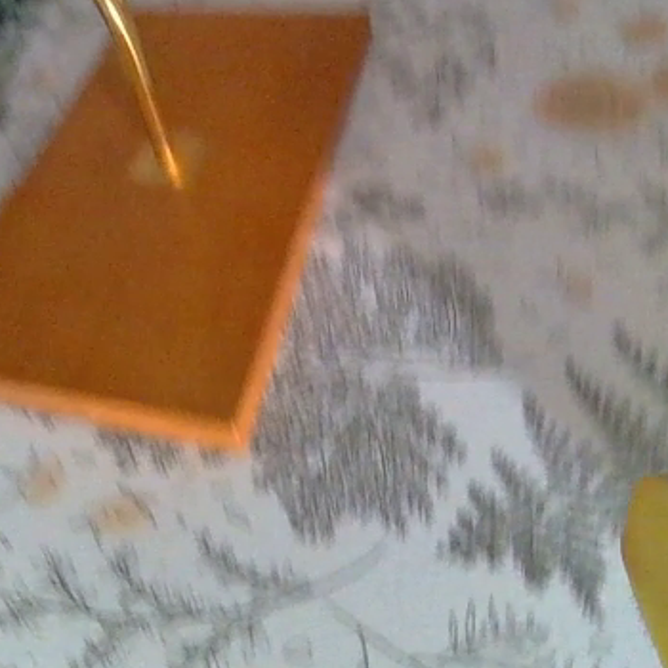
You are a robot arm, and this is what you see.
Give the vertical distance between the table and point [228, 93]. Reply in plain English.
Measured up from the table, point [228, 93] is at 17 mm.
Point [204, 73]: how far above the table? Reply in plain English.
Relative to the table, the height of point [204, 73] is 17 mm.
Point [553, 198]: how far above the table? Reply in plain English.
Measured up from the table, point [553, 198] is at 0 mm.
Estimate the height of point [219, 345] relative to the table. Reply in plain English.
Relative to the table, the height of point [219, 345] is 17 mm.
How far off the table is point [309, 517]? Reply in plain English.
Point [309, 517] is 0 mm above the table.
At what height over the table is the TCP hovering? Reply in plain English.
The fingertips are 113 mm off the table.
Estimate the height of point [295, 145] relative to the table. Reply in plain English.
Relative to the table, the height of point [295, 145] is 16 mm.
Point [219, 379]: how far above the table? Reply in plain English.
Point [219, 379] is 17 mm above the table.
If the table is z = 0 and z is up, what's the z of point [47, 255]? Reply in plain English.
Measured up from the table, point [47, 255] is at 18 mm.
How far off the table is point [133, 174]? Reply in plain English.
Point [133, 174] is 18 mm above the table.
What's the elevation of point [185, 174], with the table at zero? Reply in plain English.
Point [185, 174] is 17 mm above the table.
